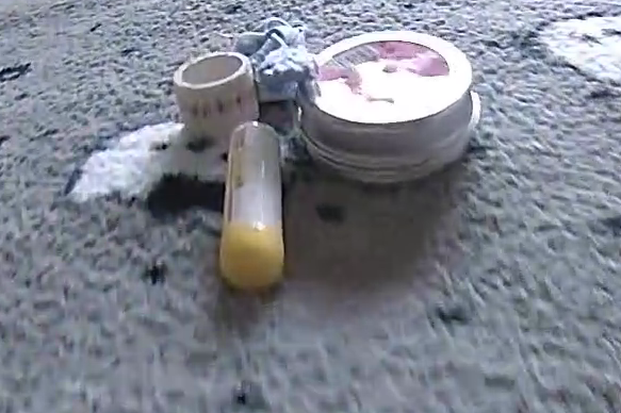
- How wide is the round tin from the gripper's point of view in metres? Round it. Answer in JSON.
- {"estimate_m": 0.06}
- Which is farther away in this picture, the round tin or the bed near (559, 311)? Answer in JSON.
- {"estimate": "round tin"}
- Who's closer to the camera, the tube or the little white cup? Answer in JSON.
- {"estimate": "tube"}
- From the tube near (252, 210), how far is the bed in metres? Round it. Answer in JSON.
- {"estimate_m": 0.10}
